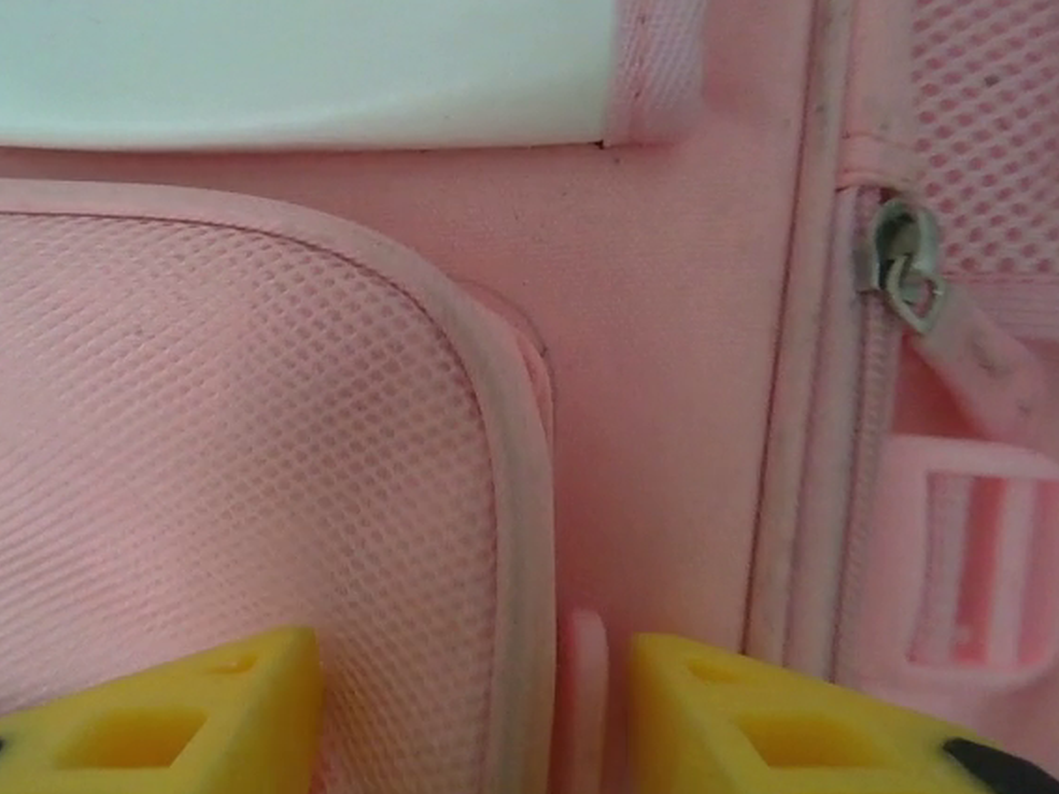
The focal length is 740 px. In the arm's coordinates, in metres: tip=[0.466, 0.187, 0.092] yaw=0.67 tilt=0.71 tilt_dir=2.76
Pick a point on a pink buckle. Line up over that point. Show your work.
Pink buckle: at (974, 565)
Going straight down, the gripper lands at: (472, 663)
Offset right in the image ≈ 0.059 m
Offset up in the image ≈ 0.012 m
Image right, in the arm's axes = (cos(yaw), sin(yaw)) = (cos(0.67), sin(0.67)) = (0.784, 0.621)
Image up, in the arm's axes = (-sin(yaw), cos(yaw)) = (-0.621, 0.784)
Move = offset right · image right + offset up · image up = 0.059 · (0.784, 0.621) + 0.012 · (-0.621, 0.784) = (0.039, 0.046) m
Target = tip + move = (0.466, 0.187) + (0.039, 0.046) = (0.505, 0.233) m
Length of the move = √(0.039² + 0.046²) = 0.060 m
Lined up before moving (within 0.02 m)? 0.060 ≥ 0.02, so no
